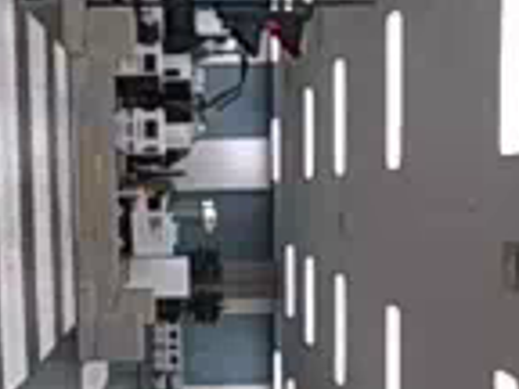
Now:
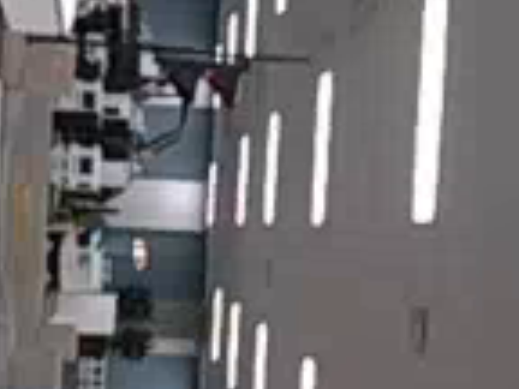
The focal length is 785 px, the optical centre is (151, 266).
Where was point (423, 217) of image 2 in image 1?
[511, 149]
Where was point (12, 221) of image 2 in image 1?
[85, 189]
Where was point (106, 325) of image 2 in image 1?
[181, 288]
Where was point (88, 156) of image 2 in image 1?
[152, 120]
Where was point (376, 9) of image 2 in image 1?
out of view
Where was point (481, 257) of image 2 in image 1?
out of view
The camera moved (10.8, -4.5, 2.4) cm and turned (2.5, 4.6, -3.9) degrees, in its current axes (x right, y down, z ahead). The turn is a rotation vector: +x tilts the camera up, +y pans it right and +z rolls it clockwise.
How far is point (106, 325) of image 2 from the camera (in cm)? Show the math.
Same point in image 1: (181, 288)
Lens distortion: small
Without the rotation = (181, 288) rotated by (-2.5, -4.6, 3.9) degrees = (115, 322)
Disparity in x = 115 - 106 = 9 px, too small to triangulate
Depth by eye ≈ 1112.4 cm
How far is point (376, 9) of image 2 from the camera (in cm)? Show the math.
Same point in image 1: out of view, so can't triangulate
Depth by eye ≈ 518.5 cm
